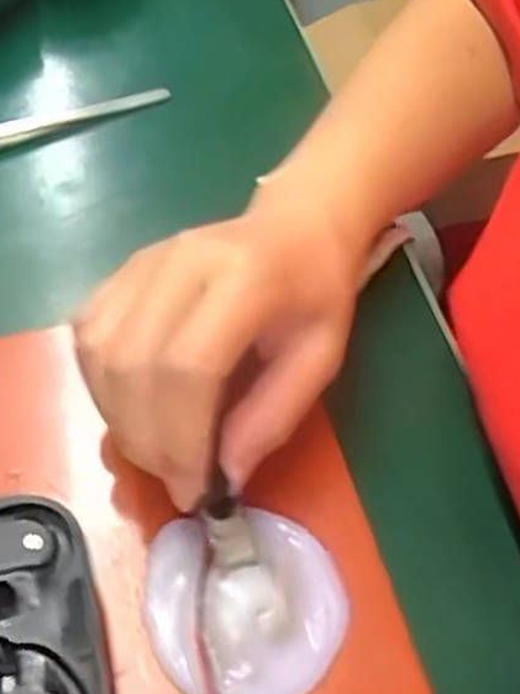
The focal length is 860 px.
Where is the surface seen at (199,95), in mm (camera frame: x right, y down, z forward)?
(-34, -143, 473)

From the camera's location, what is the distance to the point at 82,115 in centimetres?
45.7

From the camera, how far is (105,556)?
303 mm

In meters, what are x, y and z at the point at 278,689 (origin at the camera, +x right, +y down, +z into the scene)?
(0.004, 0.100, 0.280)

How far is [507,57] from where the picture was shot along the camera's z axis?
1.296 feet

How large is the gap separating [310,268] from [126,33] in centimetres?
30.3

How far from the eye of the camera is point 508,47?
1.281ft

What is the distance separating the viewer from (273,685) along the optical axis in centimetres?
28.0

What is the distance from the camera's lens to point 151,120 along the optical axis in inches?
18.19

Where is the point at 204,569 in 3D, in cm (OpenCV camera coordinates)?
(-1.9, 7.0, 29.0)

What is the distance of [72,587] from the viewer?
0.882 feet

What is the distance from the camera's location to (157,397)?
0.863 feet

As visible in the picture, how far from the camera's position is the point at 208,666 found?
278 millimetres

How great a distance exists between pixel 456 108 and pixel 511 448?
170 mm

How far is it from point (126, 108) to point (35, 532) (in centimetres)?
26.7
